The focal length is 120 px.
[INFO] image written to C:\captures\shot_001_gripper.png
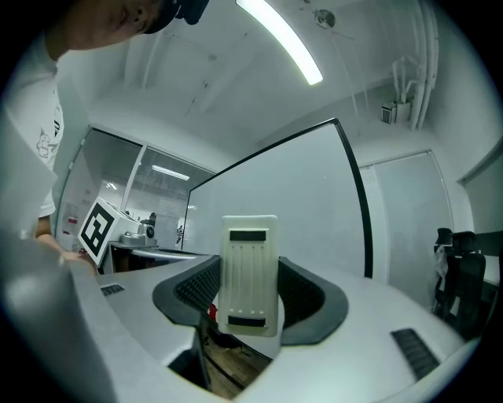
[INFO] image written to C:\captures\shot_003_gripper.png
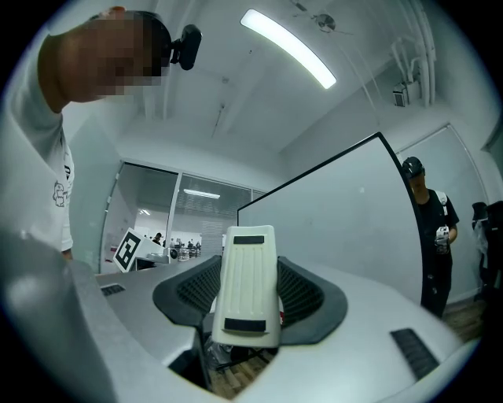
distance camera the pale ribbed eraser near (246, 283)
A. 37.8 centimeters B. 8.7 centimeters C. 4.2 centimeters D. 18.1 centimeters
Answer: B
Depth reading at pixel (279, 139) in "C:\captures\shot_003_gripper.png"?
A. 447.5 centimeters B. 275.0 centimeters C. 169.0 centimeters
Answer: B
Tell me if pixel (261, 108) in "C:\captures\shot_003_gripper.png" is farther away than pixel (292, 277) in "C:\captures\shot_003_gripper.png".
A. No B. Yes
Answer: B
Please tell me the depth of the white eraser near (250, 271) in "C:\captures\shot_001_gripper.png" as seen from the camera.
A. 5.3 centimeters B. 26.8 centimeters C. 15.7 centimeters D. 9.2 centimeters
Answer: D
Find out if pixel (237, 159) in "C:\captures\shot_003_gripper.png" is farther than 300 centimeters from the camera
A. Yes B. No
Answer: B
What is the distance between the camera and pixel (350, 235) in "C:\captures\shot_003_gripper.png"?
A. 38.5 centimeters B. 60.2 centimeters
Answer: A
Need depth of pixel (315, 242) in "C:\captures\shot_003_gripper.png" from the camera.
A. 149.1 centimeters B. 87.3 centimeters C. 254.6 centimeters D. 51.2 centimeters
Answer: D
